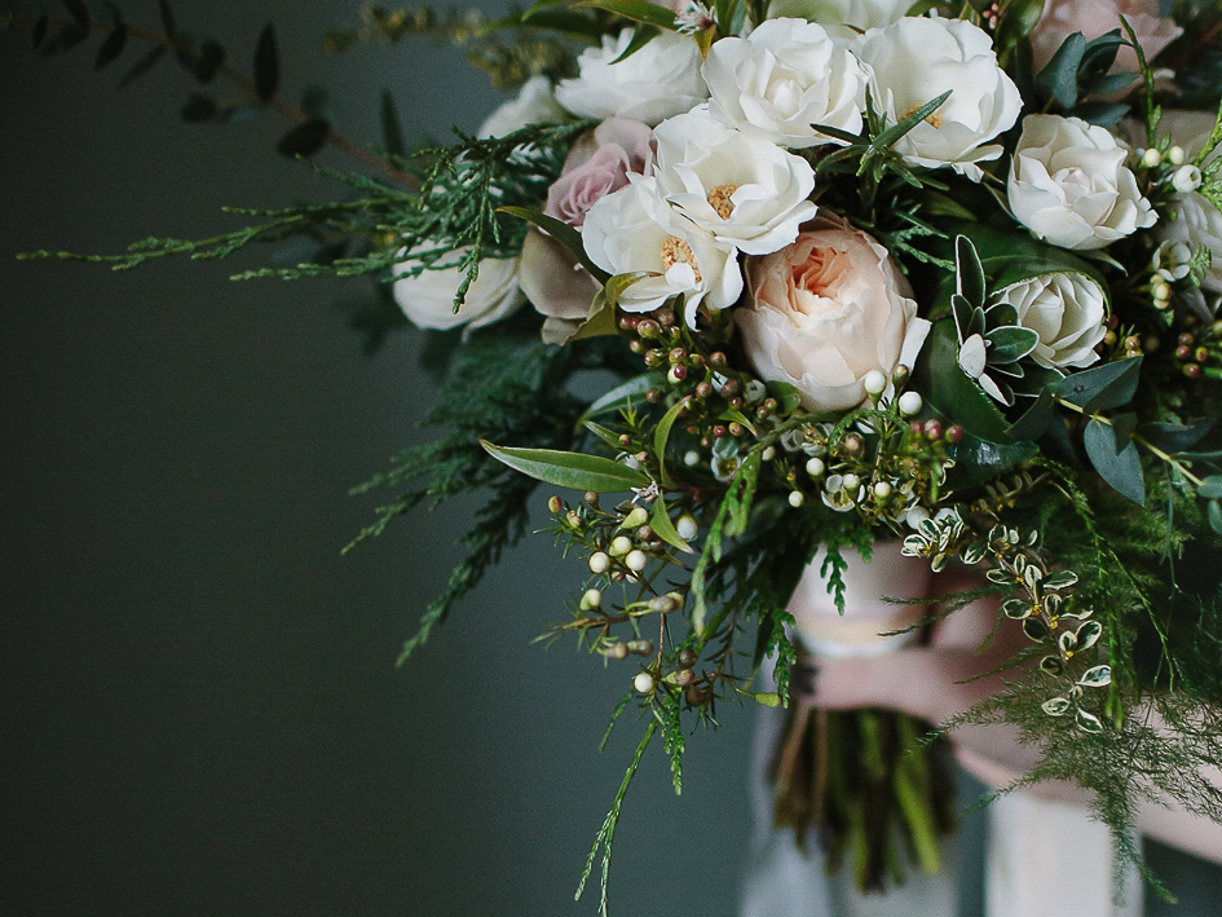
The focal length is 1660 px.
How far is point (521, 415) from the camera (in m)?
0.743
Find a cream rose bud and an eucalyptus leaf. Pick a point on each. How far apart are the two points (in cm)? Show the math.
Cream rose bud: pixel (829, 316), depth ≈ 59.6 cm
Eucalyptus leaf: pixel (568, 467), depth ≈ 60.3 cm
Gap across the image ≈ 10.9 cm
Depth gap = 60.3 - 59.6 = 0.7 cm
Total distance = sqrt(gap across the image^2 + depth gap^2) = sqrt(10.9^2 + 0.7^2) = 10.9 cm
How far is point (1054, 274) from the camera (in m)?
0.615
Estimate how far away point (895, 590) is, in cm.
74.6
